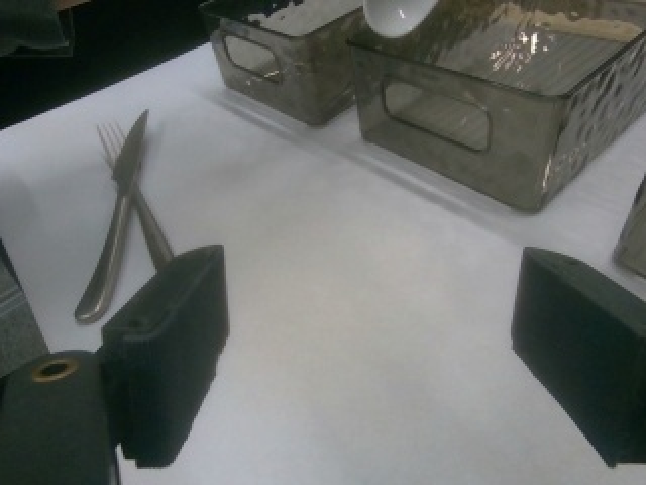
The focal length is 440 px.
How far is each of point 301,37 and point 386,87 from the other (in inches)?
3.01

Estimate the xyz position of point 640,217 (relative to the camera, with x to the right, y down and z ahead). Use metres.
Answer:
(0.147, -0.012, 0.199)

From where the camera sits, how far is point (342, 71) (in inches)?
13.85

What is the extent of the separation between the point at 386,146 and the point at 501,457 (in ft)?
0.723

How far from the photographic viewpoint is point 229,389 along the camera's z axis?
0.212 m

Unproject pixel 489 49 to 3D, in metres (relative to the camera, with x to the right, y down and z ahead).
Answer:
(0.156, -0.180, 0.406)

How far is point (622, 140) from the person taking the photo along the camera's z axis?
293 millimetres

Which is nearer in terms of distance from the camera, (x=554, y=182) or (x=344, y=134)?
(x=554, y=182)

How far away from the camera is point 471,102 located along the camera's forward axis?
0.787ft

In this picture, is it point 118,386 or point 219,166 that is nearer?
point 118,386

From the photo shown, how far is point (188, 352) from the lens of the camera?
76mm

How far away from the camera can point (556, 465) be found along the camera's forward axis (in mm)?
166

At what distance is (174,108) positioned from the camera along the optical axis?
1.430ft

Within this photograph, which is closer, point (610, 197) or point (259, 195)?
point (610, 197)

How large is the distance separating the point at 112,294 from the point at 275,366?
0.123 m

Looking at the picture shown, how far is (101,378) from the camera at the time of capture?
0.063m

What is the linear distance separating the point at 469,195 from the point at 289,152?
14.5cm
